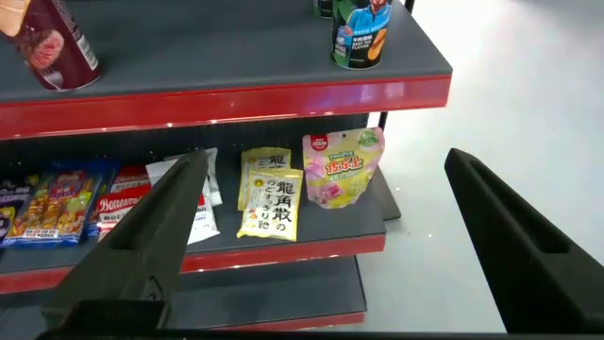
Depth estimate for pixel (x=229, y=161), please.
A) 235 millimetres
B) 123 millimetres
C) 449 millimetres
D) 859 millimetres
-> D
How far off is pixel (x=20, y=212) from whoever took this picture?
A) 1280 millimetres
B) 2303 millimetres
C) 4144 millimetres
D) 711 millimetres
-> D
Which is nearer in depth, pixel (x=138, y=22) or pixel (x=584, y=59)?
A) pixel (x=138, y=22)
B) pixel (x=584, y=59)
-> A
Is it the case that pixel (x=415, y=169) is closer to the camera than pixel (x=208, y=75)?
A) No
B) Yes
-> A
